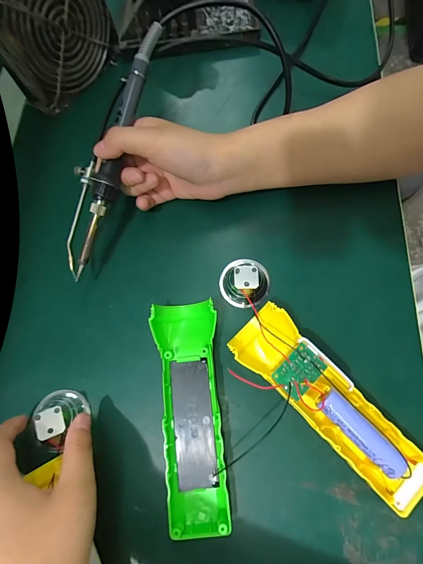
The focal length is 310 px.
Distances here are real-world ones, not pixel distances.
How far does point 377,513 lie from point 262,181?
0.877 ft

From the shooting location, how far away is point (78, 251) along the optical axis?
26.3 centimetres

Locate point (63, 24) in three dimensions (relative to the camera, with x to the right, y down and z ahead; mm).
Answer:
(-142, -245, 299)

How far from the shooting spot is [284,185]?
0.931 feet

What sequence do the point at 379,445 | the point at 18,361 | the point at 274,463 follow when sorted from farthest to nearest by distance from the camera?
1. the point at 18,361
2. the point at 274,463
3. the point at 379,445

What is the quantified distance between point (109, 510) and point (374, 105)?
371mm

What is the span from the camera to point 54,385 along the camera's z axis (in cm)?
26.0

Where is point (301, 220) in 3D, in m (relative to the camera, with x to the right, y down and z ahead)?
(0.084, -0.057, 0.292)

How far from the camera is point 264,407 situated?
9.84 inches

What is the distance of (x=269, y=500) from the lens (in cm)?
22.9

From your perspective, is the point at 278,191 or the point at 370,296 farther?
the point at 278,191

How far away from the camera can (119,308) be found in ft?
0.920

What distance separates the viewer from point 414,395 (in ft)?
0.788

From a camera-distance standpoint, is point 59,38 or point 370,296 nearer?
point 370,296

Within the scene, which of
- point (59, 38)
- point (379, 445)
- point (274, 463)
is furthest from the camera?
point (59, 38)

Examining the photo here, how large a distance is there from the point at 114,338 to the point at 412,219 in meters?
1.118

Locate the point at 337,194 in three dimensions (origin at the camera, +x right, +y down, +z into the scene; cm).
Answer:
(11.9, -8.3, 29.6)

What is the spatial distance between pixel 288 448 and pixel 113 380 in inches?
5.91

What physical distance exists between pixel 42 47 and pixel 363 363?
40.7 centimetres

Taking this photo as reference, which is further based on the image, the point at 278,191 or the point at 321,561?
the point at 278,191

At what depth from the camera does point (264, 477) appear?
23.4 cm

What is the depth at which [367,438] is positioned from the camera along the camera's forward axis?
0.210 meters

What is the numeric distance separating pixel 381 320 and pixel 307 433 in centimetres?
11.0
